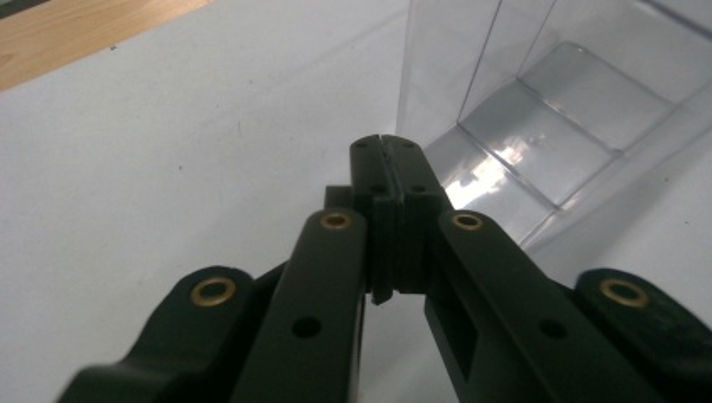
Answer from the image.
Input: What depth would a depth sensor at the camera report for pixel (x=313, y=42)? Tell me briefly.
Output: Roughly 7in from the viewpoint.
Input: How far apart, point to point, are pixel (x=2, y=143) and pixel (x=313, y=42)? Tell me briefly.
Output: Estimated: 6in.
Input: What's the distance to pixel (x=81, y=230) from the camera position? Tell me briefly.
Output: Somewhere near 6in.
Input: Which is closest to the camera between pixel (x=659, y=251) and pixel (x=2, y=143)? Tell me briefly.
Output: Pixel (x=659, y=251) is closer.
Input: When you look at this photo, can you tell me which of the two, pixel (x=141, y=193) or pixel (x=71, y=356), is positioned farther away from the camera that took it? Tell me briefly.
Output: It's pixel (x=141, y=193).
